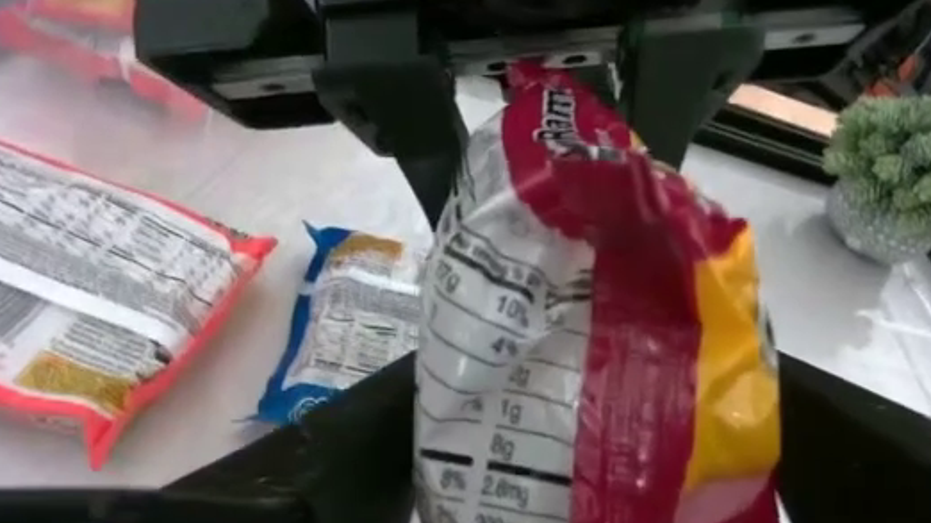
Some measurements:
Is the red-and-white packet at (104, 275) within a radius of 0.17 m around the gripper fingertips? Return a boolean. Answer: false
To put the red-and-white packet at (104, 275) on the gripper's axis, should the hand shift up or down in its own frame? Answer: down
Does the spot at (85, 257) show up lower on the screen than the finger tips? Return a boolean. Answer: false
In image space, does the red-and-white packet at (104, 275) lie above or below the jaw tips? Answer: above
